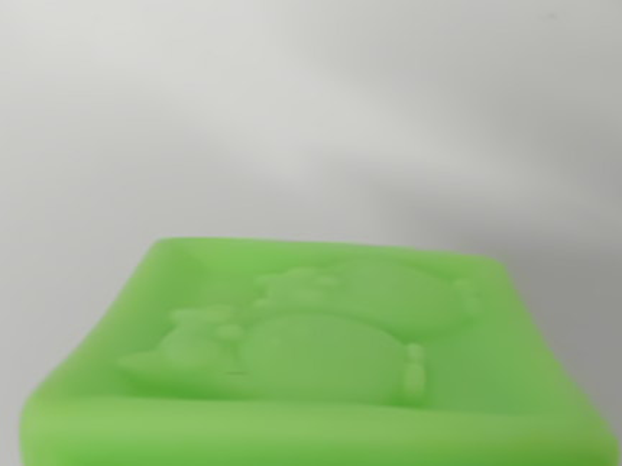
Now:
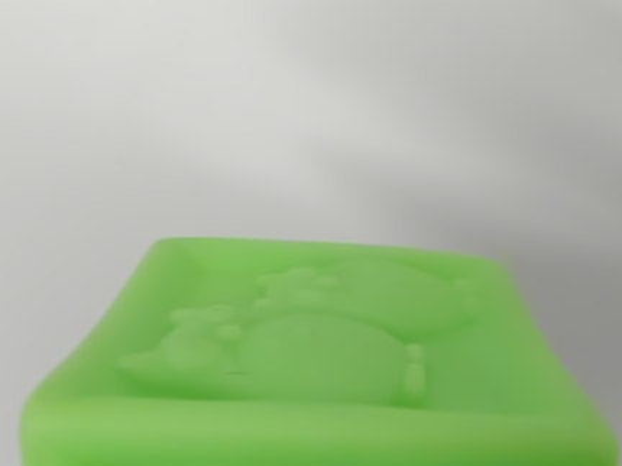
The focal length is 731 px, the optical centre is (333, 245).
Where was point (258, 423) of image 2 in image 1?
moved
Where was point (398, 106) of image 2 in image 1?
[225, 38]
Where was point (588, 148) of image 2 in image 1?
[437, 79]
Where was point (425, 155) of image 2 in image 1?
[260, 92]
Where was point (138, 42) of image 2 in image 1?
out of view
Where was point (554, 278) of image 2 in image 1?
[413, 225]
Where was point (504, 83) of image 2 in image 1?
[338, 8]
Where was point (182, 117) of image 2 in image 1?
out of view
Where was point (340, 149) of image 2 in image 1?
[166, 88]
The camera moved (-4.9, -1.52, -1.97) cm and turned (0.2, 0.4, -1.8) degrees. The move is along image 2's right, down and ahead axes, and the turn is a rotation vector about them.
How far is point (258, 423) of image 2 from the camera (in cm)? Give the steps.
Match in image 1: it moved, so can't triangulate
Estimated depth ≈ 7.0 cm
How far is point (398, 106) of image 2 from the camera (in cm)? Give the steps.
Match in image 1: (225, 38)
Lens distortion: small
Without the rotation = (225, 38) rotated by (-0.2, -0.4, 1.8) degrees = (226, 37)
Parallax in x = 226 - 398 = -172 px
Pixels from centre = 226 - 333 = -107 px
Depth = (focal length · move right - pixels from centre · move ahead) / parallax = (731 · (-4.9) - (-107) · (-1.97)) / (-172) = (-3581.9 - 210.79) / (-172) = -3792.69 / (-172) = 22.1 cm
